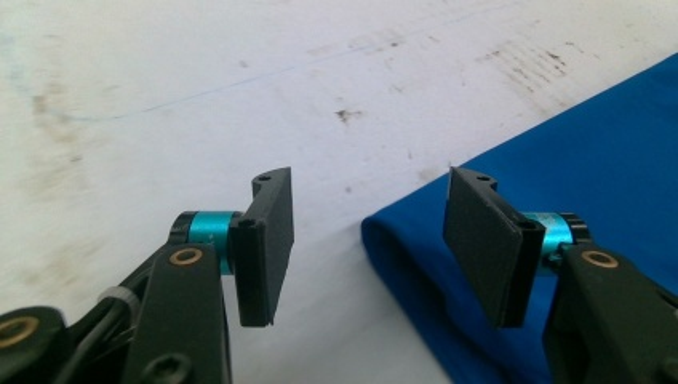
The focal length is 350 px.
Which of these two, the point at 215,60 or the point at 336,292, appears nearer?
the point at 336,292

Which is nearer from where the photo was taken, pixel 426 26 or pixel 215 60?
pixel 215 60

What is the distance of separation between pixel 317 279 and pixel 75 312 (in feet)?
0.247

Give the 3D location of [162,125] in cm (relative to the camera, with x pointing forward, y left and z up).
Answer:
(14.8, 7.6, 2.8)

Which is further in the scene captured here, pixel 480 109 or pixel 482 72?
pixel 482 72

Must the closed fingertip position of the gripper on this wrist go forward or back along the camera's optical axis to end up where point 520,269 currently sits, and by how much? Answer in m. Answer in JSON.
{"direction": "back", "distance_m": 0.038}

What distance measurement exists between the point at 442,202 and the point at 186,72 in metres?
0.135

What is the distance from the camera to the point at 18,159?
0.418 feet

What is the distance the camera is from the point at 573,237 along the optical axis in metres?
0.080

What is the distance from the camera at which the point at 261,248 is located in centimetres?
7.6

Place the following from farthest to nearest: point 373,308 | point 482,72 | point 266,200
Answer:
point 482,72, point 373,308, point 266,200

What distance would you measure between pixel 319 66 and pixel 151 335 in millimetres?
166

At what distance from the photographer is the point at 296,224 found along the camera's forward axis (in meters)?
0.136

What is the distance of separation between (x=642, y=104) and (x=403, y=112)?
6.67 inches

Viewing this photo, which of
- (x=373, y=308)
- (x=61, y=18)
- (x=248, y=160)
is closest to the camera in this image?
(x=373, y=308)

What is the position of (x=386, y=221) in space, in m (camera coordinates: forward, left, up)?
(0.139, -0.019, -0.012)

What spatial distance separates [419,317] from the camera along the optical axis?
0.410 ft

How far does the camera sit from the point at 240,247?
7.5cm

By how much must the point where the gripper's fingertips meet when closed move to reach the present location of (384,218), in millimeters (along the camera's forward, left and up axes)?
(29, -8, -9)

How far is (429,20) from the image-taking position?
9.51 inches

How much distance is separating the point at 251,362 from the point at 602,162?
0.202m

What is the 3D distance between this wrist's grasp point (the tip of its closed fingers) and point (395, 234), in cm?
3.2

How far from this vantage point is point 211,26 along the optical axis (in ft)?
0.624

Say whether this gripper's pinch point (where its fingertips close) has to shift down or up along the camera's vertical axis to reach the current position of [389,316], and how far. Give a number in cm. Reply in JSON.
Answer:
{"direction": "down", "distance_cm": 4.2}

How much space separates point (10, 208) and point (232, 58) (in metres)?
0.113

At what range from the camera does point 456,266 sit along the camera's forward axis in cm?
12.0

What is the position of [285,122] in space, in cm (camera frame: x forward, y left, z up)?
(16.3, 2.5, 3.3)
